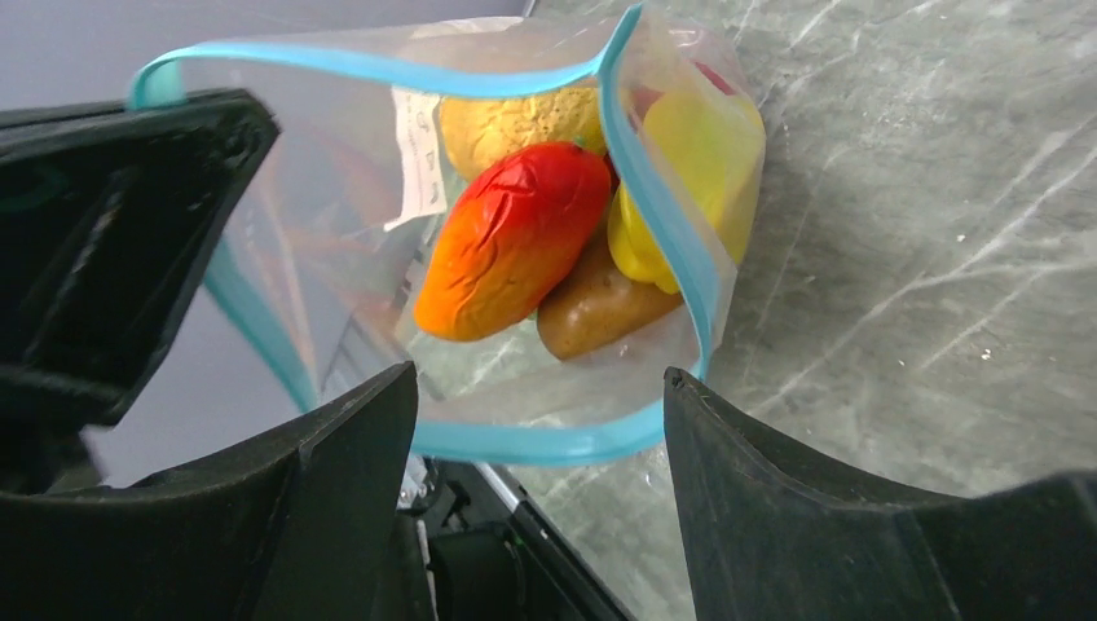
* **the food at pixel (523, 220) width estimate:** 5 centimeters.
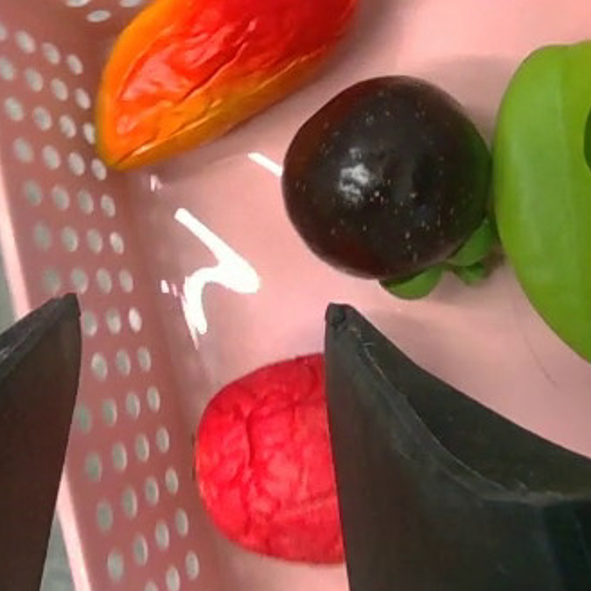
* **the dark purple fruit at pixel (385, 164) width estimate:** 6 centimeters.
